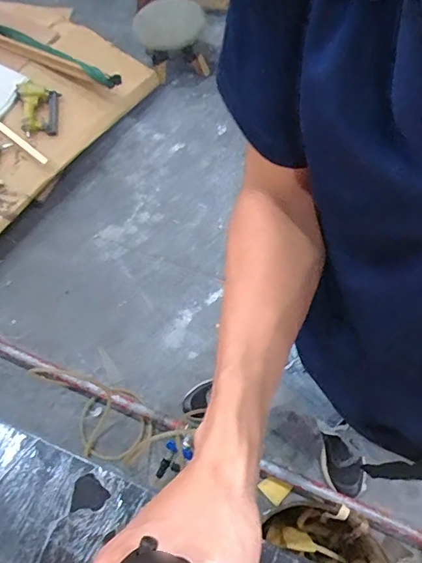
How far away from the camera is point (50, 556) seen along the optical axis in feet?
1.78

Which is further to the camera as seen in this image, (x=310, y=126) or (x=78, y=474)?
(x=78, y=474)

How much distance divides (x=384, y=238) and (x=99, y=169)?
1527 millimetres

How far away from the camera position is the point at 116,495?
0.57 meters

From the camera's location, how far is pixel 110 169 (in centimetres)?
165.3

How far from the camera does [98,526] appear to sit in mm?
557

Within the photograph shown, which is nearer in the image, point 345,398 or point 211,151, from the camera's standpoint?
point 345,398

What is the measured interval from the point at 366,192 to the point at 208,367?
1.17 meters

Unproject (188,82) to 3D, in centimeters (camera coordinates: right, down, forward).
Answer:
(-8.9, -78.6, 177.3)

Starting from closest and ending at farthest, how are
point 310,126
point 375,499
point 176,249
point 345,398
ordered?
point 310,126, point 345,398, point 375,499, point 176,249

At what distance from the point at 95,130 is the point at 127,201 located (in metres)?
0.29

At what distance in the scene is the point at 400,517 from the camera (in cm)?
114.1

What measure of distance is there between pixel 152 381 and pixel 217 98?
43.17 inches

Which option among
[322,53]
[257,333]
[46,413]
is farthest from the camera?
[46,413]

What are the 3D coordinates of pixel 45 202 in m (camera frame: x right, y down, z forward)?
(-0.587, -0.279, 1.594)

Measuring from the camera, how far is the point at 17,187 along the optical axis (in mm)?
1543

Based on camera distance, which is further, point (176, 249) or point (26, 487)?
point (176, 249)

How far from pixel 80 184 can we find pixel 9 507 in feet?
4.09

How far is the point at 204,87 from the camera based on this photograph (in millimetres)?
1771

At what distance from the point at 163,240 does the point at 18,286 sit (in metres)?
0.51

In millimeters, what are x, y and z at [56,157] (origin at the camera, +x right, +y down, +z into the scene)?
(-543, -435, 1575)

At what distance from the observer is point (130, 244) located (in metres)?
1.57

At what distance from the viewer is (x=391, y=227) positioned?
0.23 meters
